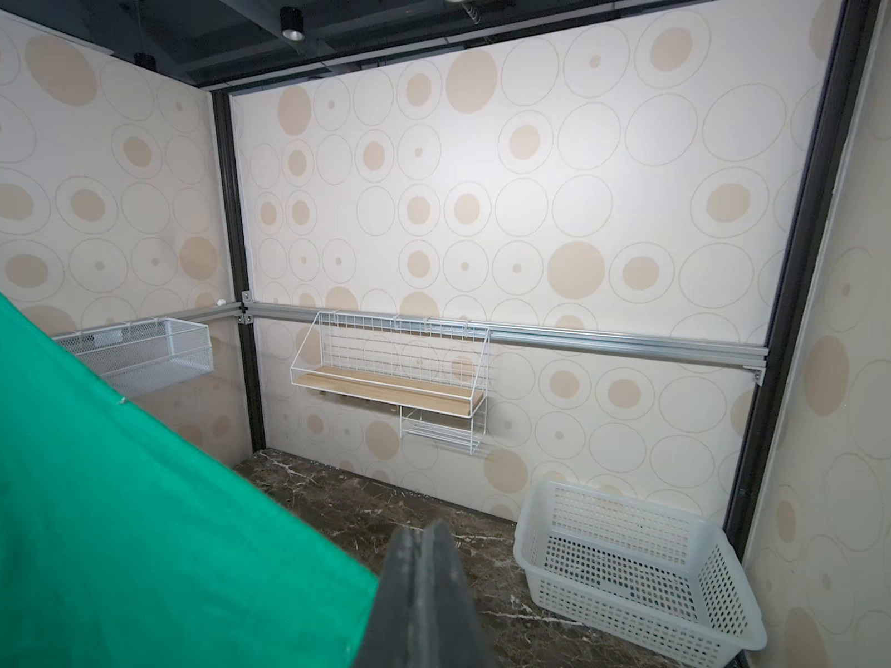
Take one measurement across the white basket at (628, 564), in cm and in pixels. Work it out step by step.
True size ≈ 26.1 cm
Edges: (620, 636), (670, 508)
Size in the image = √((670 - 620)² + (636 - 508)²) = 137 px
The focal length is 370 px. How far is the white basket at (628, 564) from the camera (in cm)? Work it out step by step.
Distance = focal length · true size / size in the image = 370 · 26.1 / 137 = 70.5 cm
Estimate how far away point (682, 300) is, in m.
0.665
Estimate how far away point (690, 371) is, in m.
0.684
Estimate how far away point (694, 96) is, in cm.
60.0
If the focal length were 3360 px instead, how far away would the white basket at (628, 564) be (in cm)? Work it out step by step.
Distance = focal length · true size / size in the image = 3360 · 26.1 / 137 = 640.1 cm
